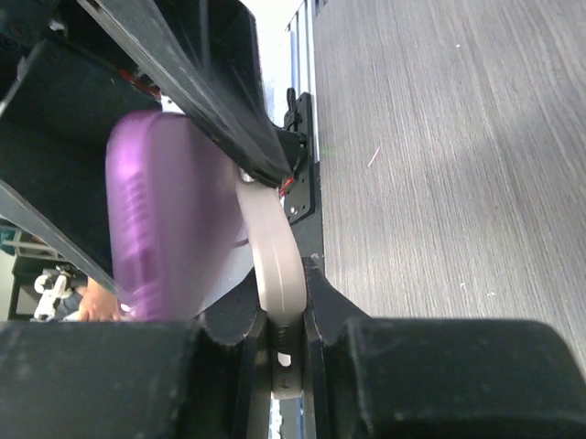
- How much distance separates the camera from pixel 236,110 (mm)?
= 114
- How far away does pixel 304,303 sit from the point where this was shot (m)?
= 0.09
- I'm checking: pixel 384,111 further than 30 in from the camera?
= No.
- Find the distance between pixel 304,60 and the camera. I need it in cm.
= 58
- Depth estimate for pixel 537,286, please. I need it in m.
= 0.22
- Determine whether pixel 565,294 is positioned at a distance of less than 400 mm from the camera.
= Yes.
